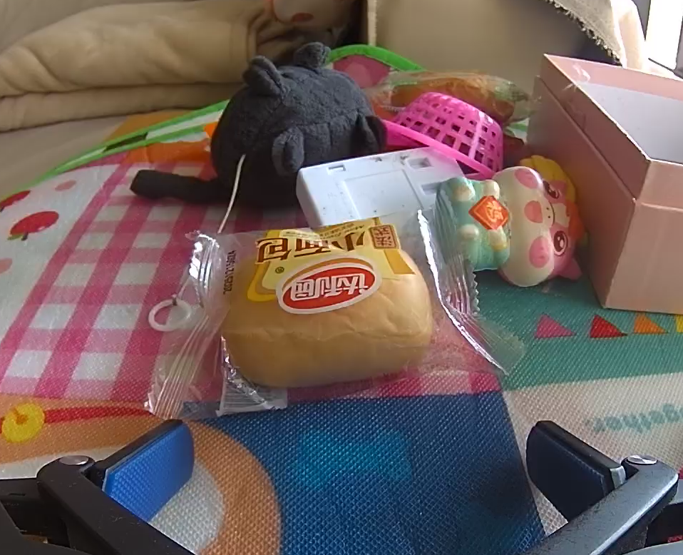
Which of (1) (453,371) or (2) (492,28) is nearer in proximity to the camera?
(1) (453,371)

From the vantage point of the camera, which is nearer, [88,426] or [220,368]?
[88,426]

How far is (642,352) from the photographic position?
18.5cm

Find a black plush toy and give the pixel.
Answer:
(294, 126)

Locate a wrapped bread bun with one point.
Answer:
(326, 315)

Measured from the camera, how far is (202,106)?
2.032ft

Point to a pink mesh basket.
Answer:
(451, 126)

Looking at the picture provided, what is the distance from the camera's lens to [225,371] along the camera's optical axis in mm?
174

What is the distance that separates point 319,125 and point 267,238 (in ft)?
0.290

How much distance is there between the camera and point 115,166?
323 mm

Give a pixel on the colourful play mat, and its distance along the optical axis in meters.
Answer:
(70, 272), 0.227 meters

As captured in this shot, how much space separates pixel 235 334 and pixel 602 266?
0.502 feet

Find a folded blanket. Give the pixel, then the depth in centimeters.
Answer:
(127, 58), 58.1 centimeters

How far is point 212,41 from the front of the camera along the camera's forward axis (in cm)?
57.4

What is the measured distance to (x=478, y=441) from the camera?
0.155 meters

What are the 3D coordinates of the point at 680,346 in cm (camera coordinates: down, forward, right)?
(2.7, 18.6, 13.9)

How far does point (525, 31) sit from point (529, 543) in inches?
16.02

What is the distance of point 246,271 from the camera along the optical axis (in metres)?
0.167

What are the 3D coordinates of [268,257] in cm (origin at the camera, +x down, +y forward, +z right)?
(-0.6, 16.8, -2.3)

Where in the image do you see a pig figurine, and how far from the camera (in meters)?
(526, 219), 0.201 meters

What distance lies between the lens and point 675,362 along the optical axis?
0.179 metres

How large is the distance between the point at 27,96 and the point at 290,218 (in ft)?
1.897

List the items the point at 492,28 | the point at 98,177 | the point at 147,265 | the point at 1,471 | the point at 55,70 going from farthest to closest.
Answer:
the point at 55,70, the point at 492,28, the point at 98,177, the point at 147,265, the point at 1,471
